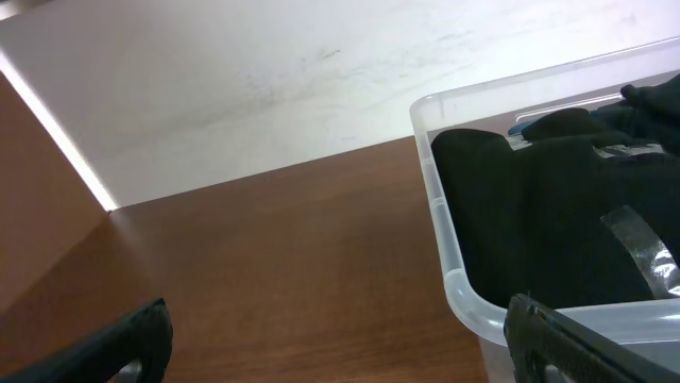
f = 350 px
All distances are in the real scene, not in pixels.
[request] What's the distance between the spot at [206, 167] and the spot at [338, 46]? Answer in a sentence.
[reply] My estimate is 334 mm.
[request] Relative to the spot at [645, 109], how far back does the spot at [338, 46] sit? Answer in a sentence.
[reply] My estimate is 301 mm.
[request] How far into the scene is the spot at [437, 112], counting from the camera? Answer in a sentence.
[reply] The camera is 347 mm from the spot at [437, 112].
